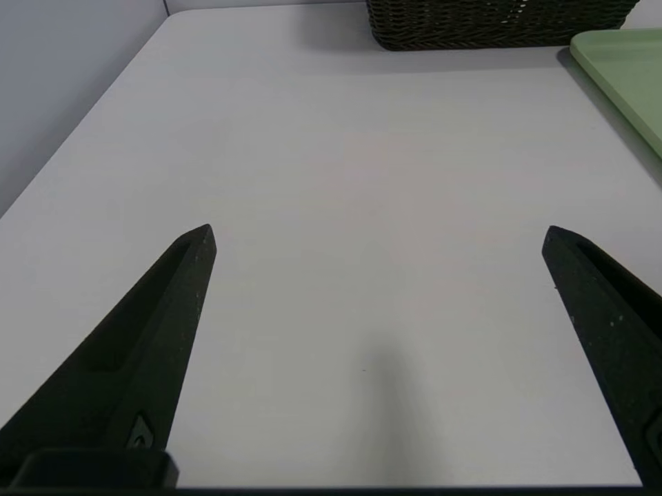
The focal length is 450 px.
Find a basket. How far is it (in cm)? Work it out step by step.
Position in the image: (415, 25)
Endpoints: (371, 25), (620, 25)
Size in pixels = 620 − 371 = 249 px
True size ≈ 24.0 cm
Distance = focal length × true size / size in pixels = 450 × 24.0 / 249 = 43.4 cm
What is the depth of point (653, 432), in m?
0.078
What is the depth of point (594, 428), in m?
0.173
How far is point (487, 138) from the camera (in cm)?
32.4
